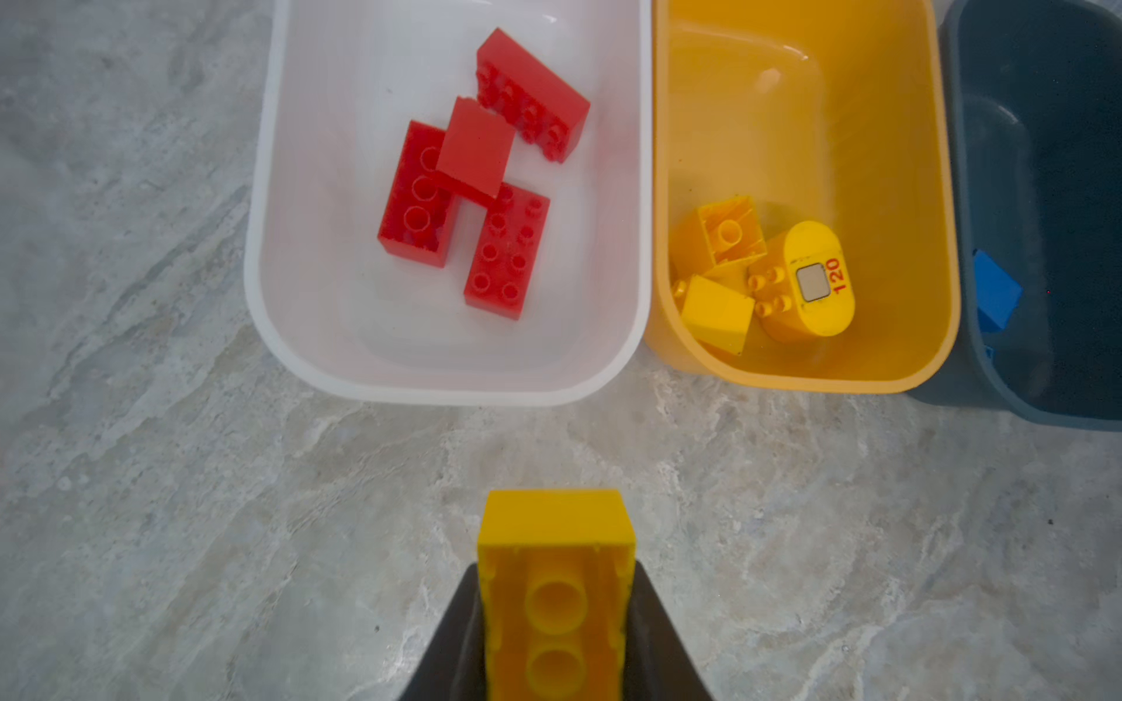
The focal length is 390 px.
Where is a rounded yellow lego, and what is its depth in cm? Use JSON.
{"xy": [800, 283], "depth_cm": 22.1}
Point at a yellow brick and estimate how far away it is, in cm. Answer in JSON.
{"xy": [555, 536], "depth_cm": 7.4}
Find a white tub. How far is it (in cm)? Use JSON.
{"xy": [368, 322], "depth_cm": 21.4}
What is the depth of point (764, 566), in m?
0.237
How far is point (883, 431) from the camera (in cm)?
26.0
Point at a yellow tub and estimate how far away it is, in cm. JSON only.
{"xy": [800, 89], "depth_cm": 27.5}
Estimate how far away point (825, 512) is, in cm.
24.7
